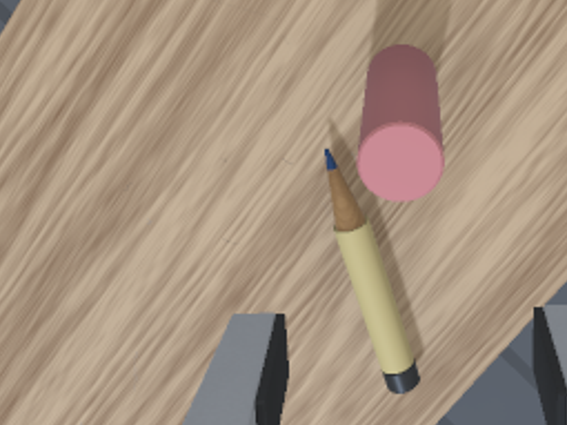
- d(the marker at pixel [372, 285], the cylinder at pixel [401, 125]): 0.110 m
- extra depth of the surface at [32, 150] over the cylinder at pixel [401, 125]: 0.102 m
- depth at the marker at pixel [372, 285]: 0.363 m
- proximity winner the surface at [90, 332] vs the surface at [187, 67]: The surface at [187, 67]
- the surface at [16, 397] camera distance: 0.421 m
- the surface at [16, 397] to the surface at [90, 332] straight line: 0.047 m
- Euclidean distance the surface at [32, 150] to the surface at [187, 67]: 0.068 m
